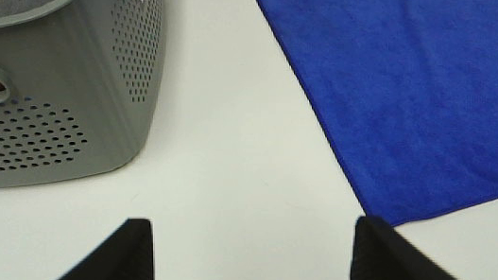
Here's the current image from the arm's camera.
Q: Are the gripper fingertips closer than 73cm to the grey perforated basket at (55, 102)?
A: yes
